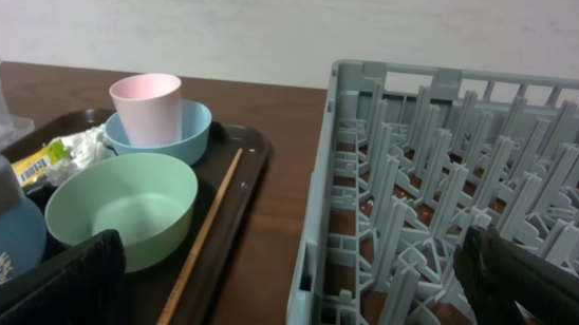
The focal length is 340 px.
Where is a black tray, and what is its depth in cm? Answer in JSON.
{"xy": [148, 283], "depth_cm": 26.5}
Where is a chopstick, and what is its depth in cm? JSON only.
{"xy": [176, 292], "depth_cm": 25.8}
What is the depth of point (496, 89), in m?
0.473
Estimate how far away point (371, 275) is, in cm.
26.4
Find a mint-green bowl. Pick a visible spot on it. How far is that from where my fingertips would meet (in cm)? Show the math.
Where the fingertips would meet: at (284, 259), depth ≈ 9.5 cm
Mint-green bowl: at (130, 194), depth ≈ 34.0 cm
Forward = object depth - fingertip depth = 34.0 - 9.5 = 24.5 cm
Right of the fingertips ≈ -15.4 cm
Down from the fingertips ≈ 2.6 cm
Straight-line distance = √(forward² + right² + down²) = √(24.5² + (-15.4)² + 2.6²) = 29.1 cm
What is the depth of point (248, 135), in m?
0.452
